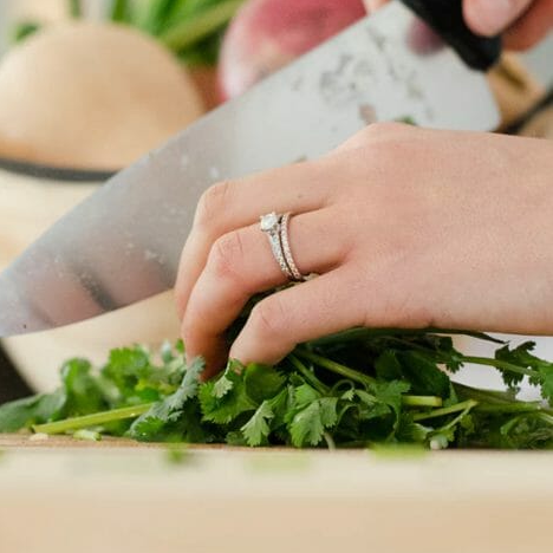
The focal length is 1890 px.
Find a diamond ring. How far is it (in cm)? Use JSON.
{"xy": [280, 244], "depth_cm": 56.8}
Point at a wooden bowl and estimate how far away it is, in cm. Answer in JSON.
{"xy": [10, 226], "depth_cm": 79.0}
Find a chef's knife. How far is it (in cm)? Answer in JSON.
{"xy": [253, 141], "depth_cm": 66.3}
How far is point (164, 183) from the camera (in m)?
0.649
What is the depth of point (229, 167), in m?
0.661
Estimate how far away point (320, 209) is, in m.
0.571
